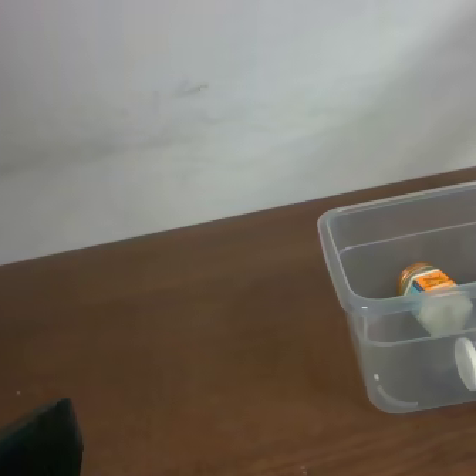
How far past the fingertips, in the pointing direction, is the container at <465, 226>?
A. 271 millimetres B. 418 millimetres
A. 271 millimetres
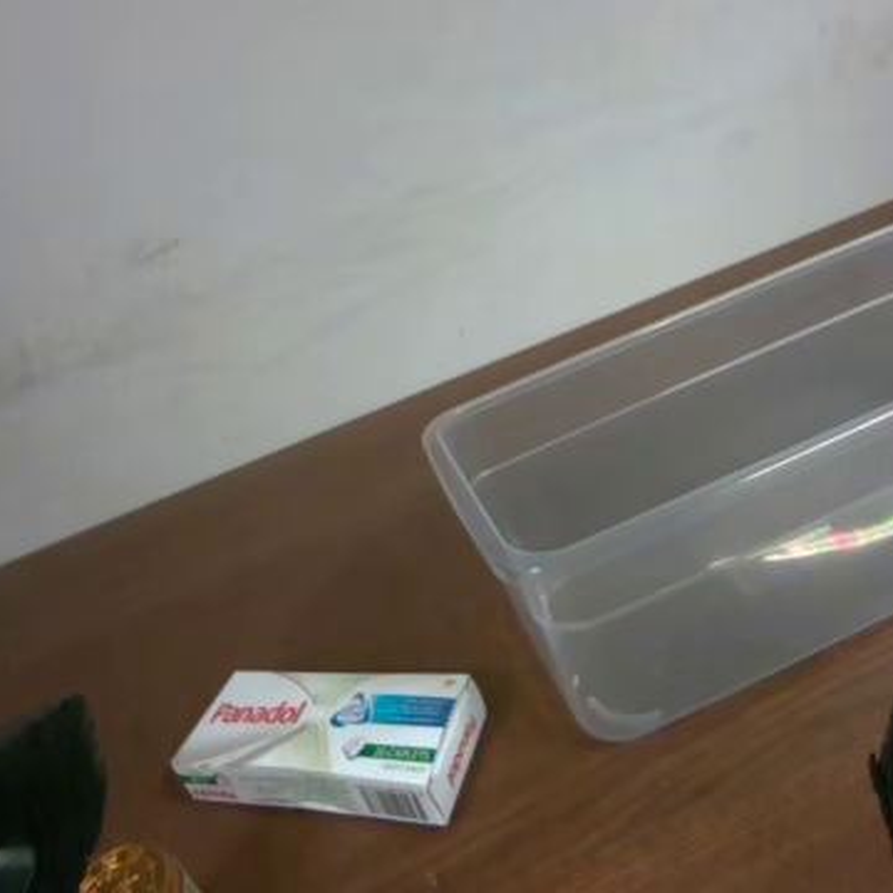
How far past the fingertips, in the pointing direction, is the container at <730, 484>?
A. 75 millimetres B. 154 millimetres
B. 154 millimetres
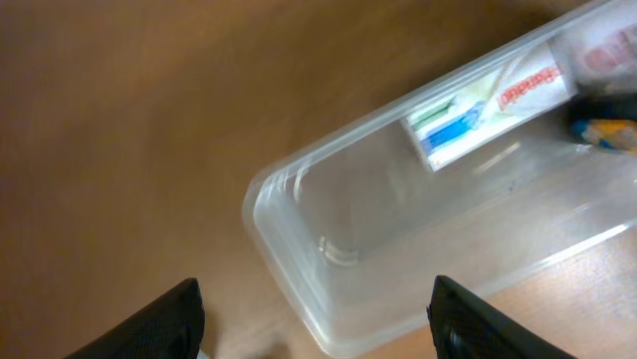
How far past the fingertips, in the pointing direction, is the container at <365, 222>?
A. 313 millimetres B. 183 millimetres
B. 183 millimetres
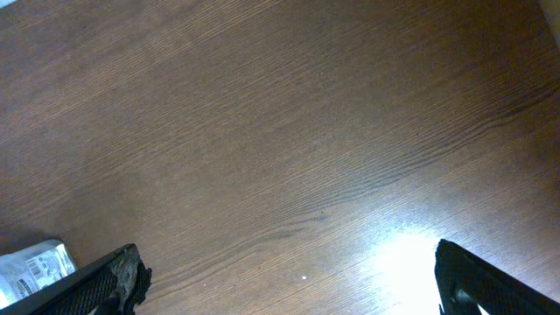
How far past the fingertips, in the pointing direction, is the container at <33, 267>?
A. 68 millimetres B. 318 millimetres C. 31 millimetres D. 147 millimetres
D. 147 millimetres
